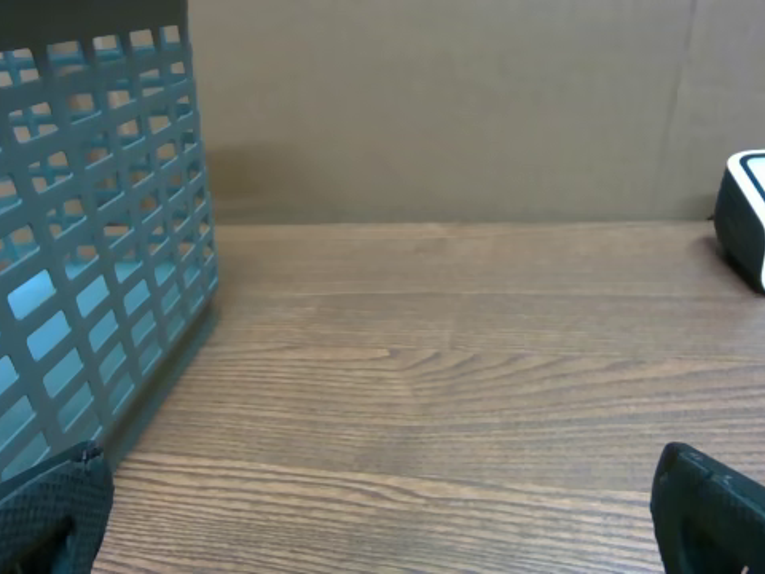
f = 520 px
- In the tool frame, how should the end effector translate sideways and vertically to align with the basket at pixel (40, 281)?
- Move the gripper 16.2 centimetres to the left and 3.5 centimetres down.
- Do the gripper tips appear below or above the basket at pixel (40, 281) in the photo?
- In the photo, the gripper tips are below the basket at pixel (40, 281).
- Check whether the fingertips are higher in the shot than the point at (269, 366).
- No.
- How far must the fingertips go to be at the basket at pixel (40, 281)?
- About 22.7 centimetres from the basket.
